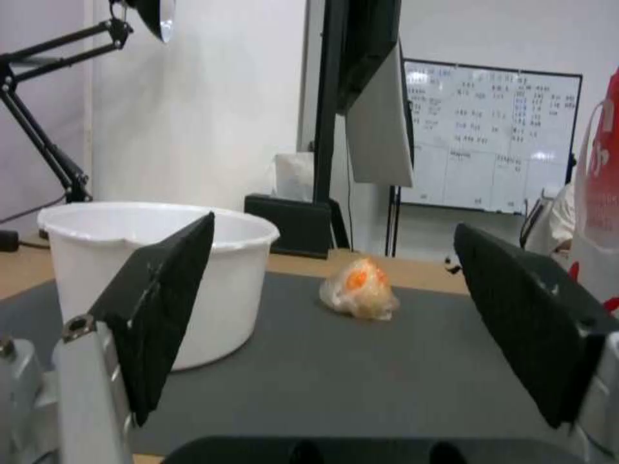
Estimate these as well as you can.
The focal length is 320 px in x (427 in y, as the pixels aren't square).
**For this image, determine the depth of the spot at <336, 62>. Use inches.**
The depth is 36.8 in.

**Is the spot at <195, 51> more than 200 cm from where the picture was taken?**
no

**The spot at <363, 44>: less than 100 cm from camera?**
yes

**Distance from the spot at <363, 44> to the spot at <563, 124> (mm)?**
About 2849 mm, straight-line.

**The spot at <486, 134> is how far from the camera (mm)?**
The depth is 2754 mm.

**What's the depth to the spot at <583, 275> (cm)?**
Roughly 37.2 cm from the viewpoint.

